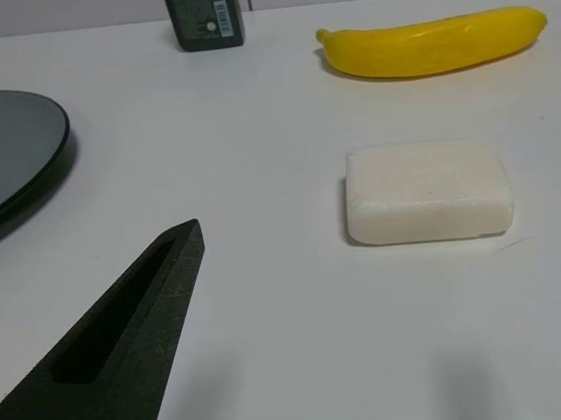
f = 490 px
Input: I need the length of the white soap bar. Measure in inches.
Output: 3.5
